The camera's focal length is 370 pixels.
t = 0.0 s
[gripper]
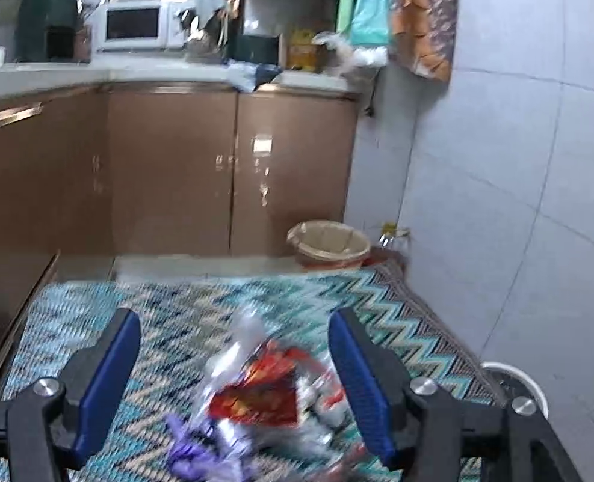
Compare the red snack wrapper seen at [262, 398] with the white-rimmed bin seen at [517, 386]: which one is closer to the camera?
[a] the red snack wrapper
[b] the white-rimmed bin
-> [a]
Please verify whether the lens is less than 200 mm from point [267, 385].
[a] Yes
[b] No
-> [b]
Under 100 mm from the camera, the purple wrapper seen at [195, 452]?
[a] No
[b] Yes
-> [a]
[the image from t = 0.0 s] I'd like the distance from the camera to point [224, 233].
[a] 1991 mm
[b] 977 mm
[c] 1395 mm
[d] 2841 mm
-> [c]
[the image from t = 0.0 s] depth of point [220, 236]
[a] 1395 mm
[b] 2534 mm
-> [a]
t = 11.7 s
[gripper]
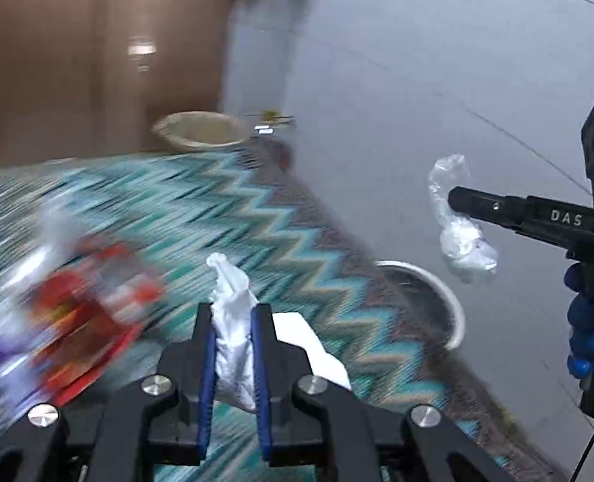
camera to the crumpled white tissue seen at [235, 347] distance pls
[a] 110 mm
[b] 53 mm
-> [a]
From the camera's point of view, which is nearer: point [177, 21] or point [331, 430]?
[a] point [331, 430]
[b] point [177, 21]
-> [a]
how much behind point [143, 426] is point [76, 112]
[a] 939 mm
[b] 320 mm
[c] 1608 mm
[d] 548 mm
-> [a]
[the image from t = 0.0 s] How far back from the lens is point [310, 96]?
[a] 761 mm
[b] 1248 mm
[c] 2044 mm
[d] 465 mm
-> [b]
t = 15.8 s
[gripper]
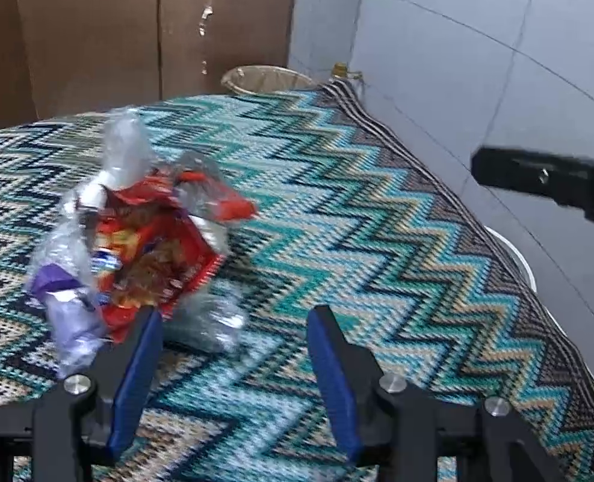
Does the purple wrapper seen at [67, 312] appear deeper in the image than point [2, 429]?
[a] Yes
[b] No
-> [a]
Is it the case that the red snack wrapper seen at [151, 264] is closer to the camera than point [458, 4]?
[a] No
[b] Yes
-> [b]
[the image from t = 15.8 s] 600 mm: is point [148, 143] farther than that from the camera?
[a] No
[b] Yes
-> [a]
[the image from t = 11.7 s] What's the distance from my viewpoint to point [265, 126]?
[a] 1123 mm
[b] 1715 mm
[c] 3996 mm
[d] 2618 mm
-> [a]
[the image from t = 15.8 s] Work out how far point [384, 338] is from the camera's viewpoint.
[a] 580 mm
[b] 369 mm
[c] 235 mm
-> [c]
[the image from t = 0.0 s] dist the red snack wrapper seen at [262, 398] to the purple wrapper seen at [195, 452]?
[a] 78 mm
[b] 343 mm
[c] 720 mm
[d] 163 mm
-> [a]
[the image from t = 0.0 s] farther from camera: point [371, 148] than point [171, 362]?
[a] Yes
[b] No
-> [a]
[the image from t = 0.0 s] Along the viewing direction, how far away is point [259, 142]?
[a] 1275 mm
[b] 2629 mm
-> [a]
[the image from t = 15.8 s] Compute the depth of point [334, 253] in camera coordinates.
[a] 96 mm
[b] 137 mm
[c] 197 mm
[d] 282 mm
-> [d]
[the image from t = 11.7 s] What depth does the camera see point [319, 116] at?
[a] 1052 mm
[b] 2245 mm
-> [a]
